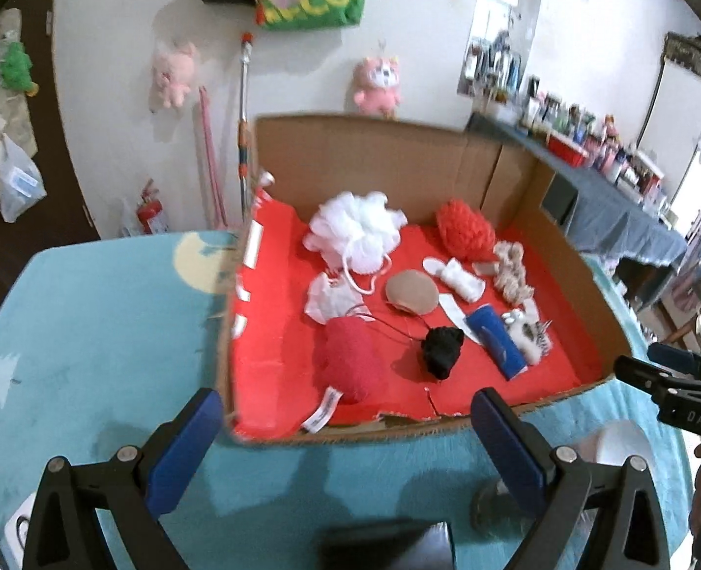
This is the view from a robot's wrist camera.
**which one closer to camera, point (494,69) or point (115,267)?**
point (115,267)

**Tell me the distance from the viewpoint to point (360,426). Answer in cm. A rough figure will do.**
approx. 19 cm

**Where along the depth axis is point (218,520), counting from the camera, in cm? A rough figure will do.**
approx. 14 cm

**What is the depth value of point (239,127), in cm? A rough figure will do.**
approx. 88 cm

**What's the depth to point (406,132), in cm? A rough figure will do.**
approx. 29 cm

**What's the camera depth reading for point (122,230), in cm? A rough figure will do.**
approx. 117 cm

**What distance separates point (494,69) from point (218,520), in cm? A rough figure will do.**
approx. 146 cm

